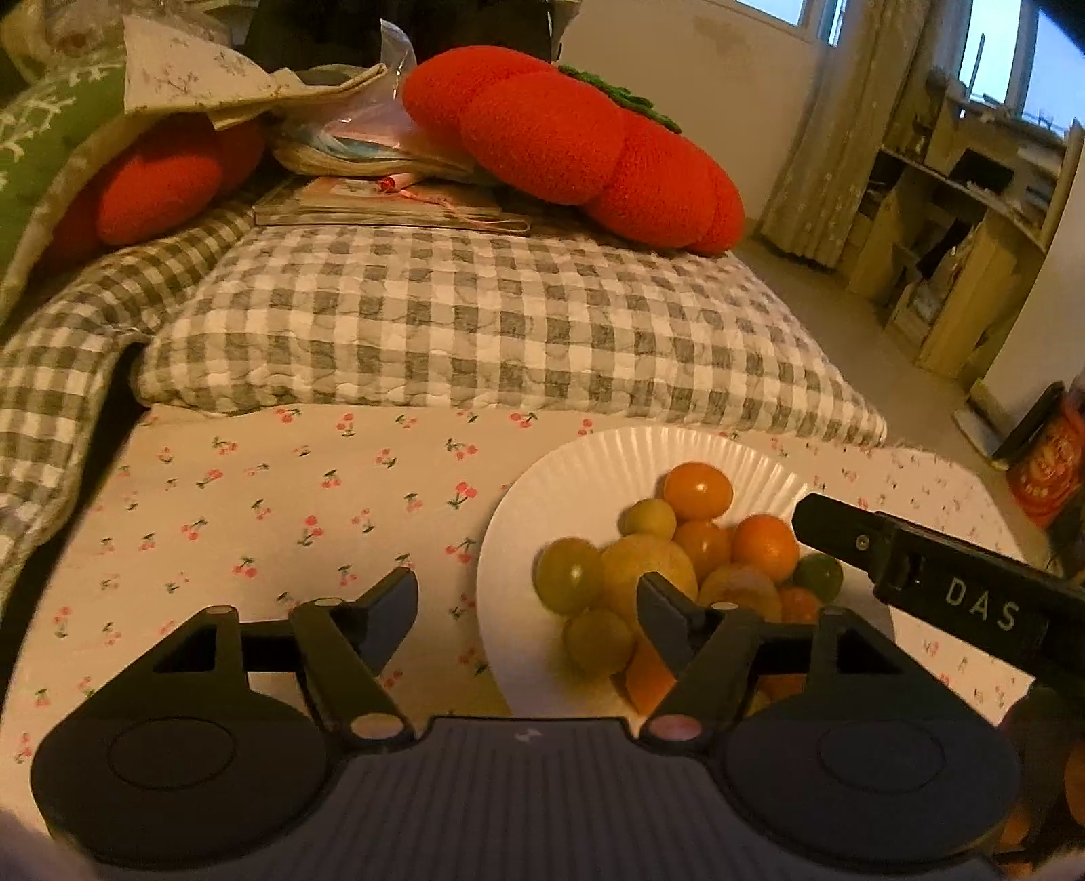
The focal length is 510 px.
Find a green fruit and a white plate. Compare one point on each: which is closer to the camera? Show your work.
Green fruit: at (570, 567), depth: about 19.9 cm
White plate: at (578, 490), depth: about 24.7 cm
Comparison: 19.9 < 24.7
Closer to the camera: green fruit
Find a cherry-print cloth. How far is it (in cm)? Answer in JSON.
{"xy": [265, 512], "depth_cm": 24.6}
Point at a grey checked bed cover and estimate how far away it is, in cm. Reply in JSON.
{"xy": [306, 313], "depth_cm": 28.1}
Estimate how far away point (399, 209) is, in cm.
38.0
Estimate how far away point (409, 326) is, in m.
0.296
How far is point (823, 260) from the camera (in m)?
1.808
